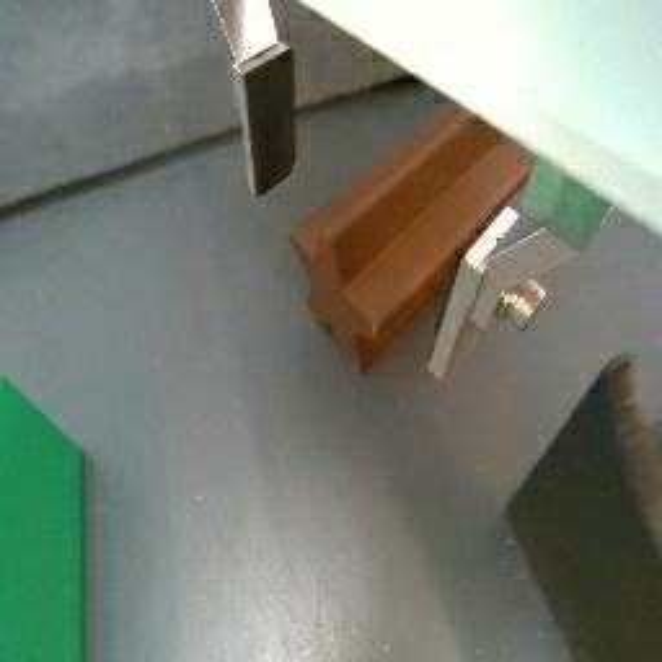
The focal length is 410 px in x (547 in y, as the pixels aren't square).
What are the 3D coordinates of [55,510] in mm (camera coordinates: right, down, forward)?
(-94, 47, 141)

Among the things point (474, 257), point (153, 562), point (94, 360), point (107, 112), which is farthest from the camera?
point (107, 112)

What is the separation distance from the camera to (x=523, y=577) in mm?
138

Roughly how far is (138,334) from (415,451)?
0.14m

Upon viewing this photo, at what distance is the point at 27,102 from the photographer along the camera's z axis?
0.23 metres

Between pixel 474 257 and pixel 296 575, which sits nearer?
pixel 474 257

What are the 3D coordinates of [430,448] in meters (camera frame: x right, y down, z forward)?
(0.042, 0.034, 0.160)

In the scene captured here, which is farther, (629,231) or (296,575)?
(629,231)

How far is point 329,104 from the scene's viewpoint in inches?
10.54

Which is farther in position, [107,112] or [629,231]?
[107,112]

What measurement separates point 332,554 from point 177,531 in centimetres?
5.9

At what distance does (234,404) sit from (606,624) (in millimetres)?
138

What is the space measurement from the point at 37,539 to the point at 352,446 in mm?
110

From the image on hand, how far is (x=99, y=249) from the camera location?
0.23m

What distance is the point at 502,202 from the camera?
0.18 m

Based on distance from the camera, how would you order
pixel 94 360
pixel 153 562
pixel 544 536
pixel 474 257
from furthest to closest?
pixel 94 360 > pixel 153 562 > pixel 544 536 > pixel 474 257

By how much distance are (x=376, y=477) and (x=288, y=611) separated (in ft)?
0.16

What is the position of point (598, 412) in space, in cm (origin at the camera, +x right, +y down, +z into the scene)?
(6.4, 1.4, 9.3)

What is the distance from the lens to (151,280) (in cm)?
21.2

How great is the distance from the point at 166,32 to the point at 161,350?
0.490 feet

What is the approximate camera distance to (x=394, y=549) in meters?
0.14

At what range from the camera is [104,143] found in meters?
0.24

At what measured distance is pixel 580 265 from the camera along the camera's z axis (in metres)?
0.20
